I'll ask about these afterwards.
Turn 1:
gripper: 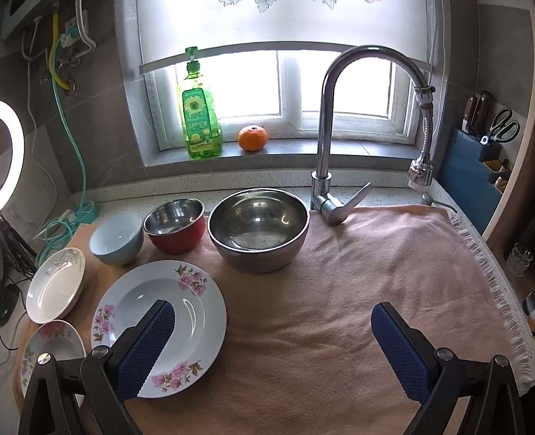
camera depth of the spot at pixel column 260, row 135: 21.4 inches
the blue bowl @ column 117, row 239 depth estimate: 14.6 inches
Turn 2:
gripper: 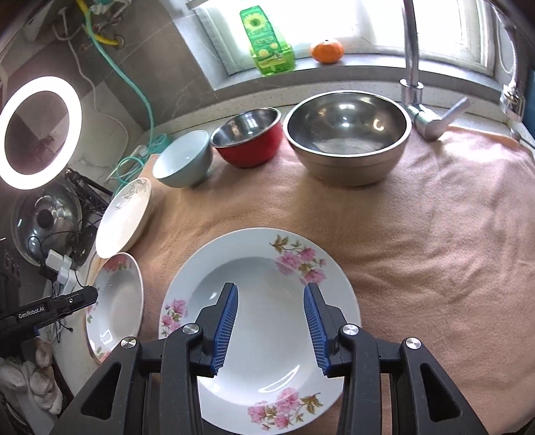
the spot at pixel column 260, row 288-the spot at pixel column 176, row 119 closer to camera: The spot at pixel column 260, row 288
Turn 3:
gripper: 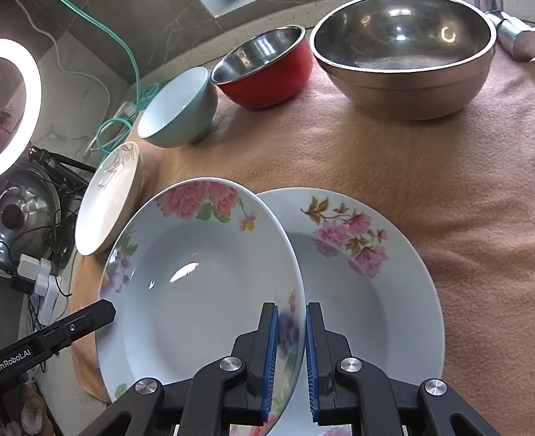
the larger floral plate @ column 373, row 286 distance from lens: 5.4 inches
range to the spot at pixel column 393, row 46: 7.4 inches
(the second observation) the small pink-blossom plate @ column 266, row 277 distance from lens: 7.9 inches
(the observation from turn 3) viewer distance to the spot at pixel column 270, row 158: 9.4 inches
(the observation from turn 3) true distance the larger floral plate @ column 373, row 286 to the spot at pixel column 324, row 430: 3.6 inches
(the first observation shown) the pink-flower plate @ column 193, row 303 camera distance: 11.1 inches
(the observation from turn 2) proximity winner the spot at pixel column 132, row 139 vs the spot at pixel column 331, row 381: The spot at pixel column 331, row 381
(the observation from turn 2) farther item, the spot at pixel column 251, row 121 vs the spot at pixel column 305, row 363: The spot at pixel column 251, row 121
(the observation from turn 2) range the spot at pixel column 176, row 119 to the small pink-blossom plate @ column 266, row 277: 23.5 inches
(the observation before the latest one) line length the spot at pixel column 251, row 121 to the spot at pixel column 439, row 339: 15.0 inches
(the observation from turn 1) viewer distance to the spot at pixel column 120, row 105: 18.0 inches
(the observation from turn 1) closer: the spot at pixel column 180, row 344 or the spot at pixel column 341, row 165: The spot at pixel column 180, row 344
